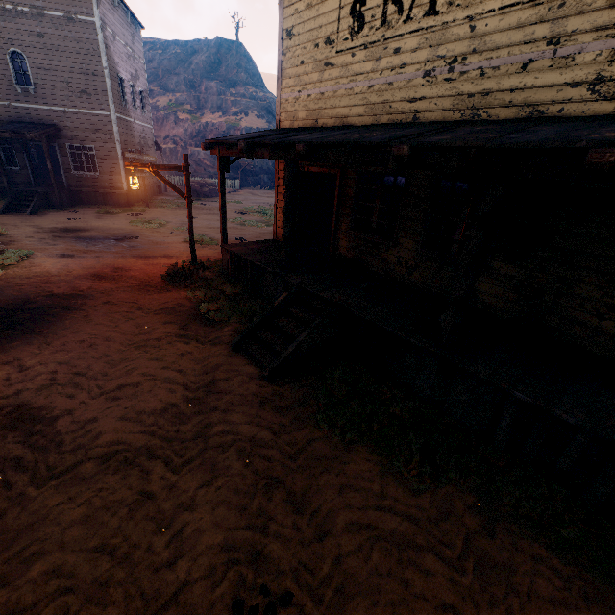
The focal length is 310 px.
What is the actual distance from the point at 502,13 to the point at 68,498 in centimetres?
859

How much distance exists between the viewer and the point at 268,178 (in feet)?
118

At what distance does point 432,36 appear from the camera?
5.43m

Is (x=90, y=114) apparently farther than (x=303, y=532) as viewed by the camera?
Yes

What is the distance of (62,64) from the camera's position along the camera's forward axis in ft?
51.9

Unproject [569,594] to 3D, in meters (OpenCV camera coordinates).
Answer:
(2.39, 2.62, 2.81)

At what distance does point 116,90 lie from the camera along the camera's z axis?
17438mm

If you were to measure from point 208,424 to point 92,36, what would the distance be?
21.3m

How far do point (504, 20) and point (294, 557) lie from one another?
758 centimetres

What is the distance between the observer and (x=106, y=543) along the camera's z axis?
2920 mm

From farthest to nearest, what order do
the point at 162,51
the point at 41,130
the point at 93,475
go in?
1. the point at 162,51
2. the point at 41,130
3. the point at 93,475

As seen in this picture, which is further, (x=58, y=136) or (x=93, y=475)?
(x=58, y=136)

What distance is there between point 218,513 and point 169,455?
1015 mm

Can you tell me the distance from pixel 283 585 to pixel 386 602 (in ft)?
2.97

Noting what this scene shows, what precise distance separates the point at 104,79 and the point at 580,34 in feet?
68.0

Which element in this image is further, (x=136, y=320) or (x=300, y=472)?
(x=136, y=320)

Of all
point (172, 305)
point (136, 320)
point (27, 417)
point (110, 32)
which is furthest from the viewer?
point (110, 32)

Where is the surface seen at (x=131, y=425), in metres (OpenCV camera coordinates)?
(-2.40, 1.60, 4.19)

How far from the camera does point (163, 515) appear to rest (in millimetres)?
3193

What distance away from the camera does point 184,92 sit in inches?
1865

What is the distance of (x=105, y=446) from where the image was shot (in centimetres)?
387

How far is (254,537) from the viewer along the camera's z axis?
3.05m

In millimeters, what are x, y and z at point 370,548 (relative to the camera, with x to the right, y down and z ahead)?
(625, 2391, 3055)
